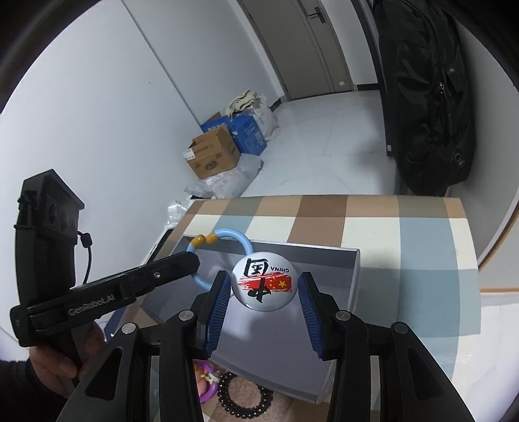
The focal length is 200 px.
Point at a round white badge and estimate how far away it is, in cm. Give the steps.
Pixel: (263, 277)
Edge pixels: (264, 252), (264, 311)
Size in pixels = 311 − 252 = 59 px
Real size ≈ 3.7 cm
Distance = focal length × real size / size in pixels = 200 × 3.7 / 59 = 12.5 cm
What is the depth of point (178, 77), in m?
0.968
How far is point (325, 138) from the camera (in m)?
1.201
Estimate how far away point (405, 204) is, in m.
0.185
